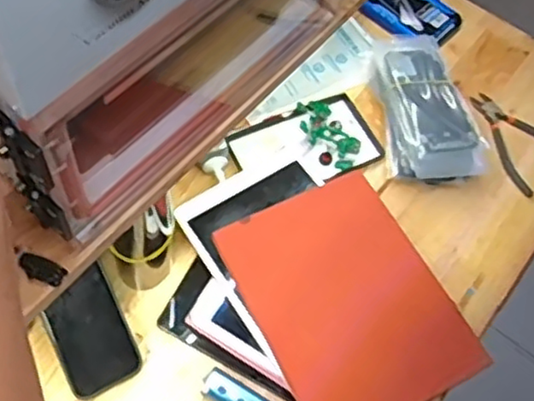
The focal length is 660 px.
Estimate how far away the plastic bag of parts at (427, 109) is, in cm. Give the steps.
Opposite edges: (407, 36), (444, 181)
Real span ≈ 19.5 cm
Span in pixels = √((444 − 407)² + (181 − 36)²) = 150 px
Distance from the camera = focal length × real span / span in pixels = 660 × 19.5 / 150 = 85.8 cm
